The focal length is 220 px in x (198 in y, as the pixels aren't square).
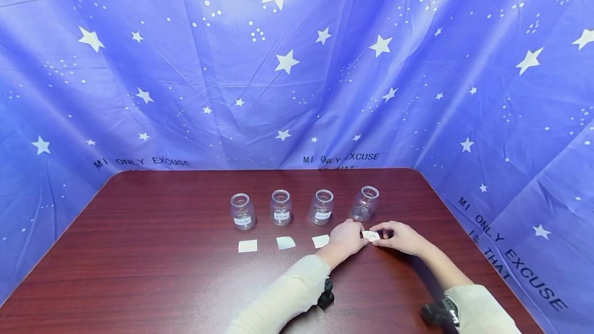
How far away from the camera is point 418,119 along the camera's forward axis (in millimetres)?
626

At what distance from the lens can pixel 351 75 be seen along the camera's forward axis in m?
0.537

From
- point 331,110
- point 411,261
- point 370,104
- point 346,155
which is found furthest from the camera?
point 346,155

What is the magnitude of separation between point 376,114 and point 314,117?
172 millimetres

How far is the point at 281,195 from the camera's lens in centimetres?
53.2

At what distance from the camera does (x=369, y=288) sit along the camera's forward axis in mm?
447

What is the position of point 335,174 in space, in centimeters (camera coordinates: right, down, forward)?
(14.0, 2.8, 73.7)

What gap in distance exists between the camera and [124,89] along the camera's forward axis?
0.504 metres

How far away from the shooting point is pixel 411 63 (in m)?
0.494

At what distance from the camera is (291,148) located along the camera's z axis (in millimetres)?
654

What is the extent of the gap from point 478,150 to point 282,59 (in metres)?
0.495

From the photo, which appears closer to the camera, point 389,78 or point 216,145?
point 389,78

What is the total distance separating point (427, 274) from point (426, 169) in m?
0.374

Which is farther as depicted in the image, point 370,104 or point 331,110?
point 331,110

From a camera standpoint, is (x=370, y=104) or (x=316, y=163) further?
(x=316, y=163)

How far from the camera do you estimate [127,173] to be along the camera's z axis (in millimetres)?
687

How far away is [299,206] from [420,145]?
0.446 metres

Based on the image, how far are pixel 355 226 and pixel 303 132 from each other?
1.030 ft

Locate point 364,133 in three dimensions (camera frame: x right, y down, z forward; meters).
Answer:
(0.206, -0.111, 0.635)

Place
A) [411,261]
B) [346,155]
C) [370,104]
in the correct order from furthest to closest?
[346,155] → [370,104] → [411,261]

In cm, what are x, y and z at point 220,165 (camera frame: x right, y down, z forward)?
(-23.5, -0.5, 68.8)

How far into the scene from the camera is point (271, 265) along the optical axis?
1.567 feet

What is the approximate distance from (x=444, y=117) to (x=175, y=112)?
72.5 cm
